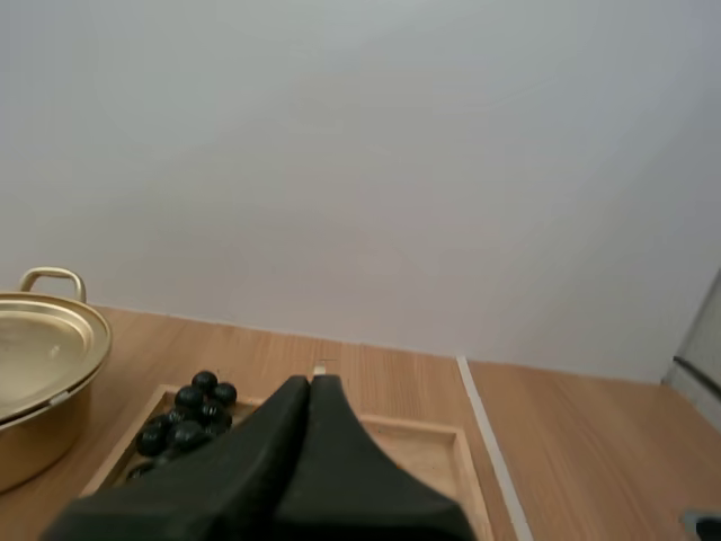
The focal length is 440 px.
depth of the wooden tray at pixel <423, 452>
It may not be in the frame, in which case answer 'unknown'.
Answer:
Somewhere near 0.362 metres.
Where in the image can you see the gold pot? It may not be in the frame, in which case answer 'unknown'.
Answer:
<34, 373>
